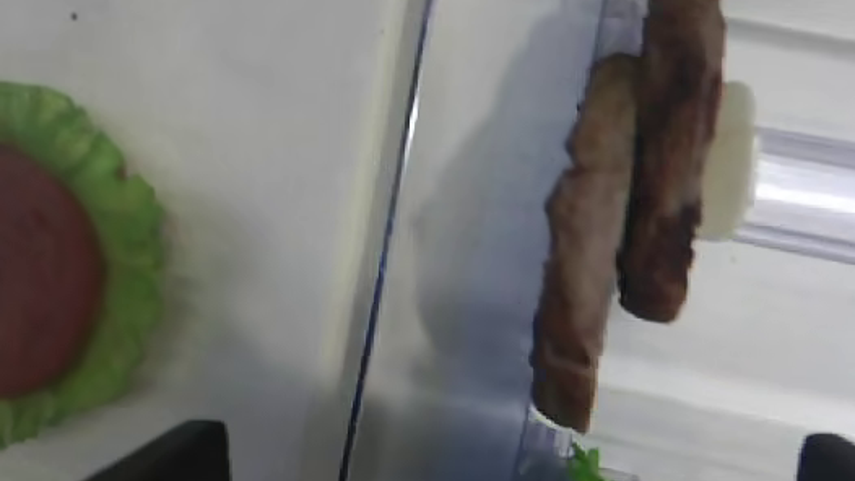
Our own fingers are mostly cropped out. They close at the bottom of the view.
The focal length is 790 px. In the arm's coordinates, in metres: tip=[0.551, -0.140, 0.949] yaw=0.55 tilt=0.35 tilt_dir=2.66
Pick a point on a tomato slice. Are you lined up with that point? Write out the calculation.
Tomato slice: at (41, 264)
Spot straight below the gripper: (564, 401)
Gap right in the picture ≈ -0.164 m
Gap up in the picture ≈ 0.027 m
Picture right, in the arm's axes = (cos(yaw), sin(yaw)) = (cos(0.55), sin(0.55)) = (0.853, 0.523)
Picture up, in the arm's axes = (-sin(yaw), cos(yaw)) = (-0.523, 0.853)
Move = gap right × picture right + gap up × picture up = -0.164 × (0.853, 0.523) + 0.027 × (-0.523, 0.853) = (-0.154, -0.063) m
Goal = tip + move = (0.551, -0.140) + (-0.154, -0.063) = (0.397, -0.203) m
Distance to move = √((-0.154)² + (-0.063)²) = 0.166 m
Lined up (within 0.02 m)? 0.166 ≥ 0.02, so no
